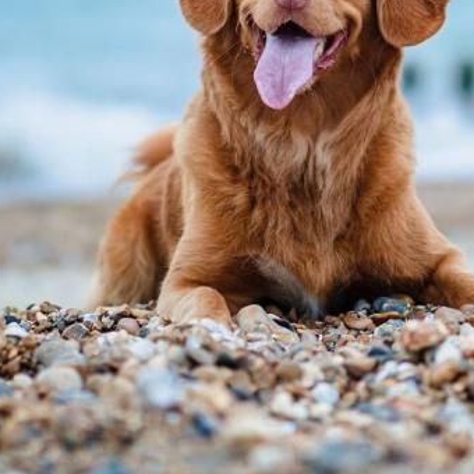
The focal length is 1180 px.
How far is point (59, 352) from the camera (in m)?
3.791
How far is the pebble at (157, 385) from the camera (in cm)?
315.2
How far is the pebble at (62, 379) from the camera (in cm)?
344.1
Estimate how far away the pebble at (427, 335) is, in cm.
377.4
